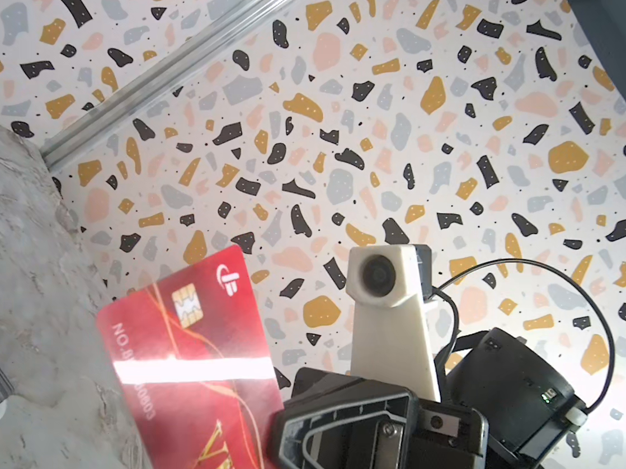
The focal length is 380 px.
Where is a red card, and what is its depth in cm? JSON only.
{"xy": [184, 332], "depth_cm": 11.9}
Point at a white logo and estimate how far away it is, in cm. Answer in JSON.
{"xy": [229, 279], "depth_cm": 12.7}
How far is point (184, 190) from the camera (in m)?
0.681
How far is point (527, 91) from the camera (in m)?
0.604
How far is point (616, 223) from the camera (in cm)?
57.4
